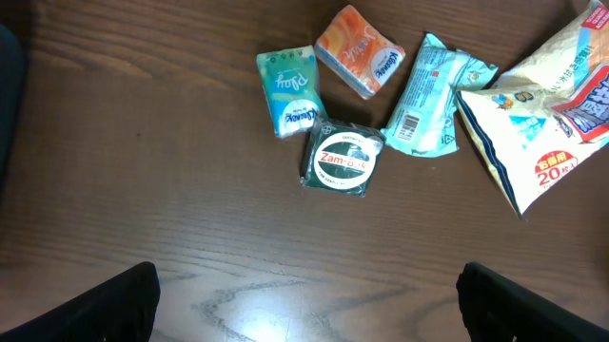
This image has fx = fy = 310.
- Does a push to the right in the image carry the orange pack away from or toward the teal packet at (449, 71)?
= toward
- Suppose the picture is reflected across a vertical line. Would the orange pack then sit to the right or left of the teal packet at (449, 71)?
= right
